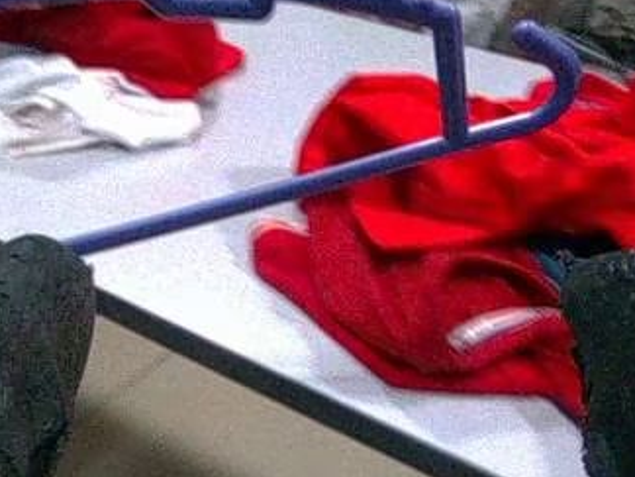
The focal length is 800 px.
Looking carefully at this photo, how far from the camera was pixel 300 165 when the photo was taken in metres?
0.473

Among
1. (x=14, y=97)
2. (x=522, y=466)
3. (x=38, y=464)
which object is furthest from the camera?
(x=14, y=97)

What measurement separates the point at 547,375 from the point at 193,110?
333 millimetres

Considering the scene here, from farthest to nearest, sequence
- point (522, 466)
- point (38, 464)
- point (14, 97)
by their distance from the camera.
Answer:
1. point (14, 97)
2. point (522, 466)
3. point (38, 464)

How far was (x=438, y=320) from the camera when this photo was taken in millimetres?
333

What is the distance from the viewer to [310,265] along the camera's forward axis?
1.266 feet

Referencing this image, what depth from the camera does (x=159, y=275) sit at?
1.263 ft

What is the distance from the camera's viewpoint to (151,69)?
22.20 inches

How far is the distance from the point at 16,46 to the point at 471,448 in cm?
41.1

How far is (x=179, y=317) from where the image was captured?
35.4 cm

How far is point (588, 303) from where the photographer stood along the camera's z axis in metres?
0.095

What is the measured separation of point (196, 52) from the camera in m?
0.591

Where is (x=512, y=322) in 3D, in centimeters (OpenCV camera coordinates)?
(8.1, 3.5, 33.8)

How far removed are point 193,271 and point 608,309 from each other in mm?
318

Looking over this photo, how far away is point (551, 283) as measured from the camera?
355 millimetres

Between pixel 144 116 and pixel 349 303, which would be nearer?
pixel 349 303

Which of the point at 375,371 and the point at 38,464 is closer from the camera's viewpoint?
the point at 38,464

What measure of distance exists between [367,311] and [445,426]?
2.33 inches

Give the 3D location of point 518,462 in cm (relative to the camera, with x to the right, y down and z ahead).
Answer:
(7.6, 8.5, 30.8)

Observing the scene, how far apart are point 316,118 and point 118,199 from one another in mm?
125

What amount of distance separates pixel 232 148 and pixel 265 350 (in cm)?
24.0

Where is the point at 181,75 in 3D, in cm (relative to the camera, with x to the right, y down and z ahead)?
(-10.3, -12.1, 58.4)
